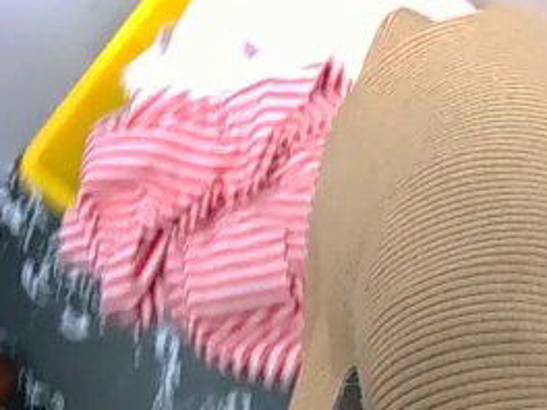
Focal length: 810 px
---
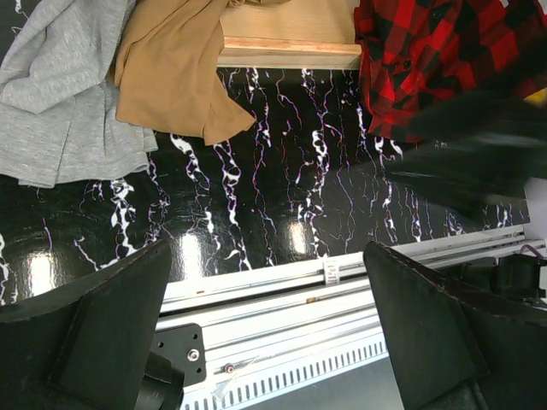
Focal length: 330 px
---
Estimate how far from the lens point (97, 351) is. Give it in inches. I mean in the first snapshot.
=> The camera is 23.2 inches from point (97, 351).
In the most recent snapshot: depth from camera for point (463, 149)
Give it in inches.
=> The depth is 8.0 inches.
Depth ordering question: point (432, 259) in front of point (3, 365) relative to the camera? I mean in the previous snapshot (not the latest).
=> Yep.
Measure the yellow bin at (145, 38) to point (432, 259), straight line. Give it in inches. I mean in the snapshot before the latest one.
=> Around 20.3 inches, point to point.
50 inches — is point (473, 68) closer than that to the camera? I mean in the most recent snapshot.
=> Yep.
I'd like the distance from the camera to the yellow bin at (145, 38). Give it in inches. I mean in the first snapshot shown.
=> Depth: 23.6 inches.
